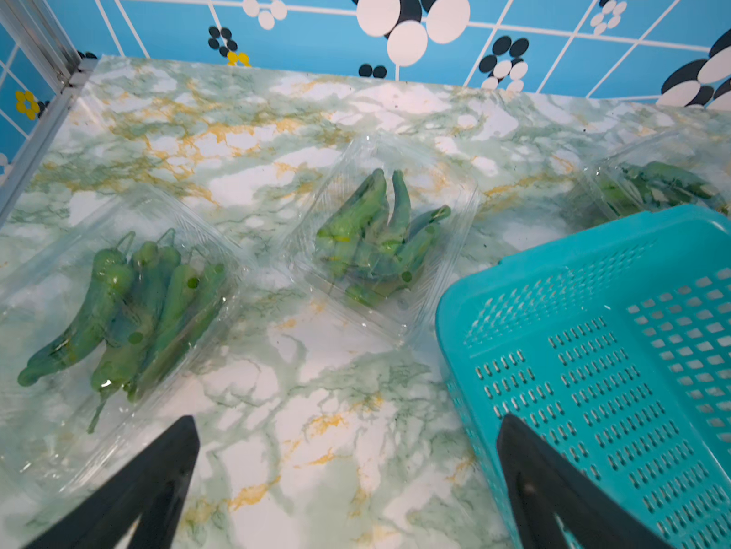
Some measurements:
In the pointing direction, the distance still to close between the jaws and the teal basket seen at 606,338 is 0.17 m.
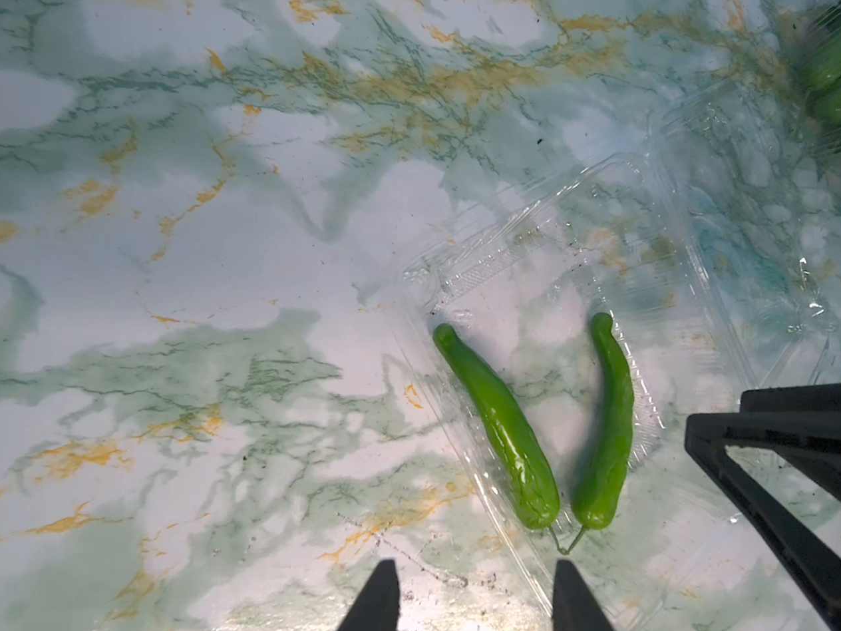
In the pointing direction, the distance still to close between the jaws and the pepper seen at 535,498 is 0.09 m.
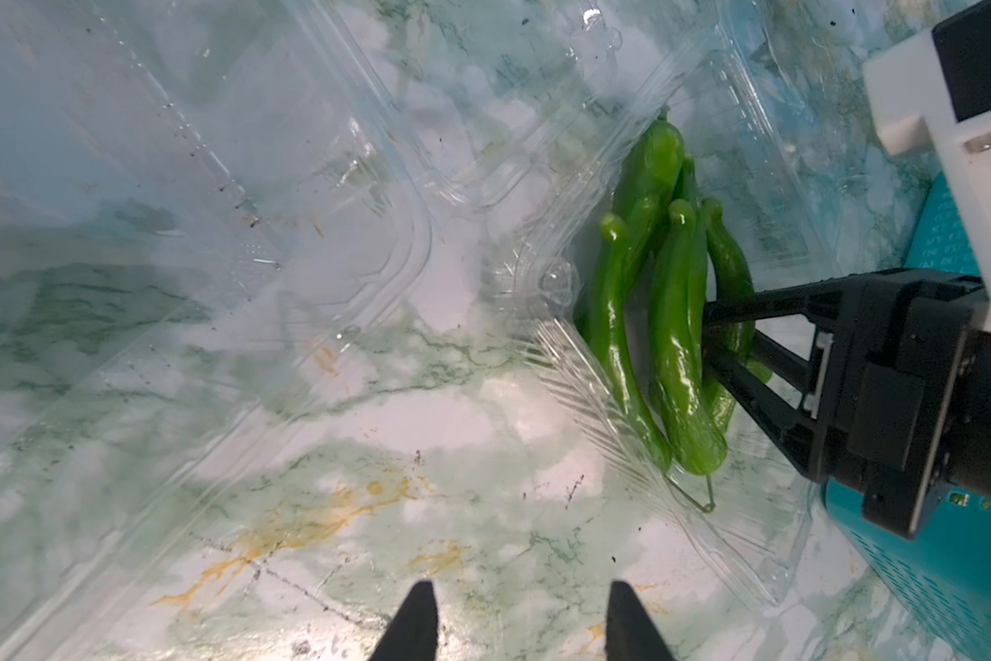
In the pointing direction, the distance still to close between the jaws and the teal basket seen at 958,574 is 0.11 m.
